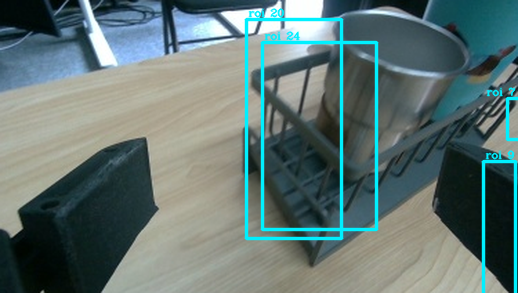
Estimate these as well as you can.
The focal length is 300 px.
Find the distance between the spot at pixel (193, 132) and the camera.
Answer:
The depth is 29.2 cm.
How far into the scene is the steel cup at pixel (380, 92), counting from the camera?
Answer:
The camera is 15.5 cm from the steel cup at pixel (380, 92).
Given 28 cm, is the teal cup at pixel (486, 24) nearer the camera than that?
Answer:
yes
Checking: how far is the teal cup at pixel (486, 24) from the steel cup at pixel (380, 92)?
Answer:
Around 10.2 cm, point to point.
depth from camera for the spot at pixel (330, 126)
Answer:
It's roughly 19.4 cm from the lens.
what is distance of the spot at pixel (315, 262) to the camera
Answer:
Around 20.2 cm.
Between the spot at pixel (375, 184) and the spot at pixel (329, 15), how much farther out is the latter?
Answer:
Approximately 130.5 cm.
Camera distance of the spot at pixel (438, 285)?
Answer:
Close to 20.4 cm.
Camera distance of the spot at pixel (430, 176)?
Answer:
About 25.3 cm from the camera.
